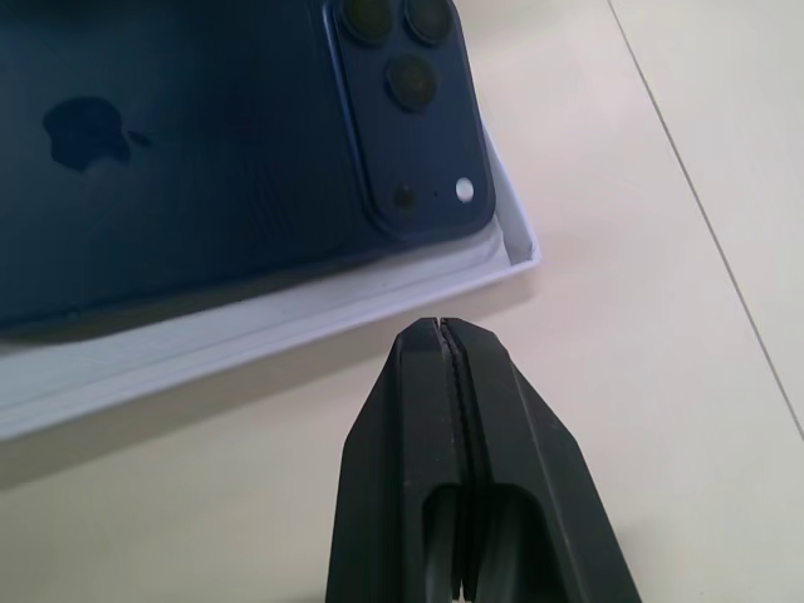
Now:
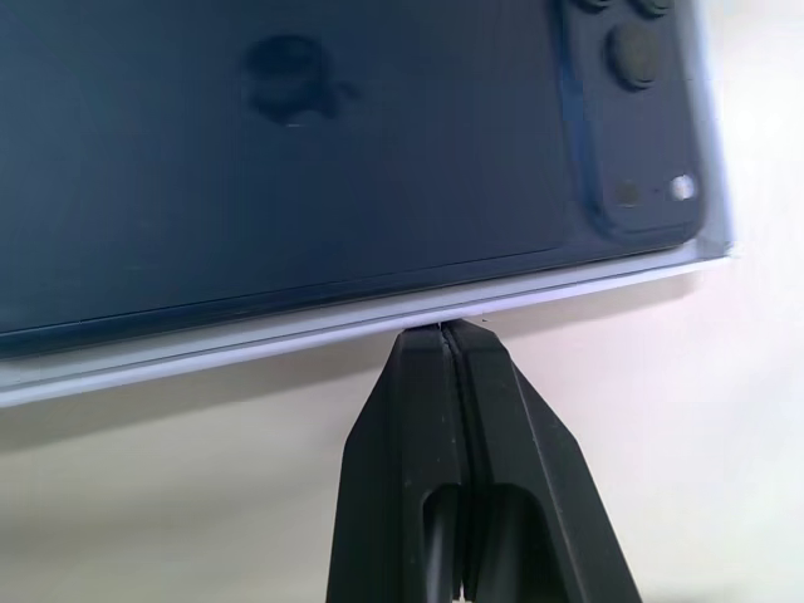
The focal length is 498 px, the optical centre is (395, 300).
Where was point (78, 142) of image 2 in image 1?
out of view
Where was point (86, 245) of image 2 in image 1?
out of view
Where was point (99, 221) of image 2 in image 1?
out of view
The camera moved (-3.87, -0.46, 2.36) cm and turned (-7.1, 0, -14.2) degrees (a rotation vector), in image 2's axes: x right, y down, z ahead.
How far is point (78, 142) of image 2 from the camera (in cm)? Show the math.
Match in image 1: out of view, so can't triangulate
Estimated depth ~ 7.9 cm
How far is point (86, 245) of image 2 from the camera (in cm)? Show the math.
Match in image 1: out of view, so can't triangulate
Estimated depth ~ 7.8 cm
